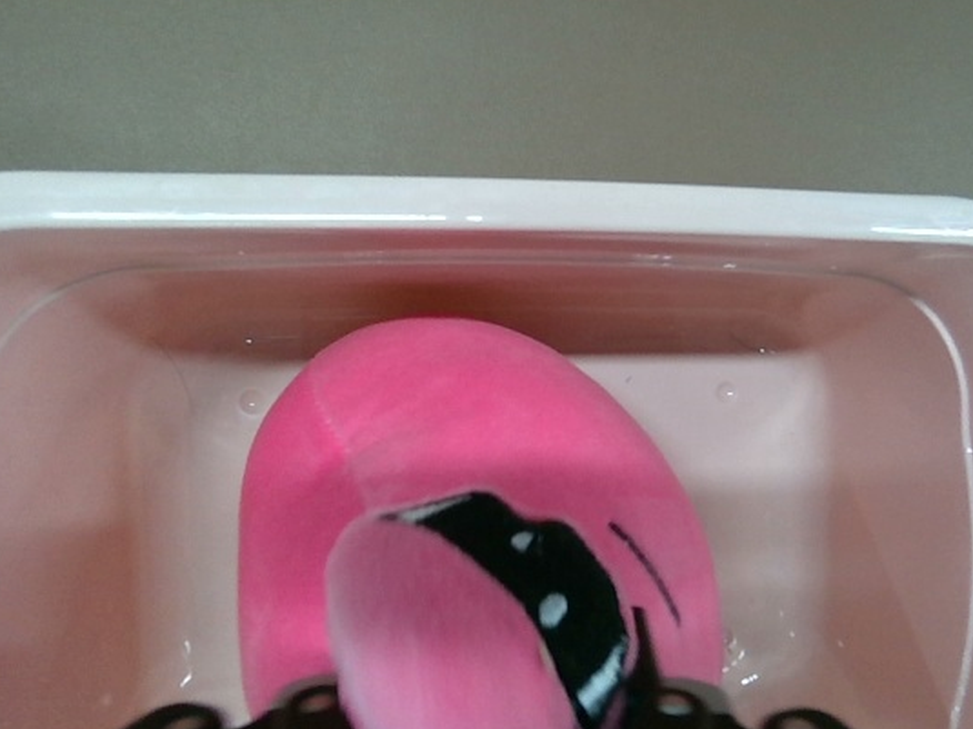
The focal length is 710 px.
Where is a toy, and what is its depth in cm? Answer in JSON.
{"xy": [462, 519], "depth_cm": 13.8}
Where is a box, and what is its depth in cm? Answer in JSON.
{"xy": [882, 386], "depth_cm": 27.6}
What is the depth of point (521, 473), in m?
0.166
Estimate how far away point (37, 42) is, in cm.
27.3
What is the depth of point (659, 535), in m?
0.169
